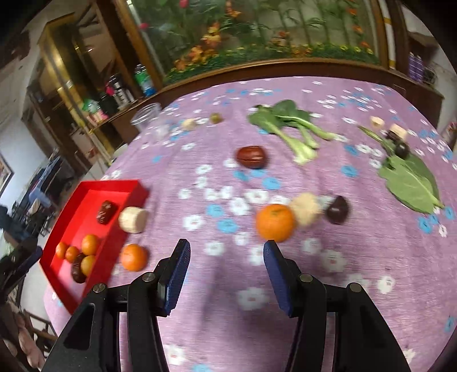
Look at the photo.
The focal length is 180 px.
| the red date - width | 3.1 cm |
| estimated depth of the dark fruit | 14.4 cm |
| depth to the orange | 14.8 cm |
| the red tray camera depth | 33.3 cm |
